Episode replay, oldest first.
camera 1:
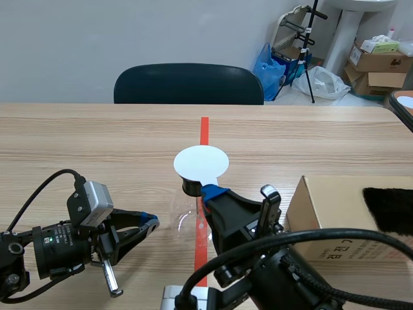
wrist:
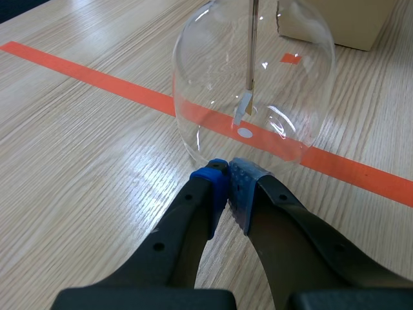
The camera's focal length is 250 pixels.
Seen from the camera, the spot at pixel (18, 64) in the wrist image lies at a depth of 28.0cm.
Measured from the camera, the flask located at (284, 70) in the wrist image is 24.0cm away.
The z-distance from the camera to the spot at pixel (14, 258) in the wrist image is 14.7cm.
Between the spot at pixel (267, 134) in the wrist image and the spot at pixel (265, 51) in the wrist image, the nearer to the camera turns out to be the spot at pixel (267, 134) in the wrist image.
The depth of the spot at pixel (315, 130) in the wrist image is 19.3cm.
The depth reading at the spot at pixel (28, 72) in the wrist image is 26.7cm.
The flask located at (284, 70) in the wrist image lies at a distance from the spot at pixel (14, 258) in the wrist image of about 25.2cm.
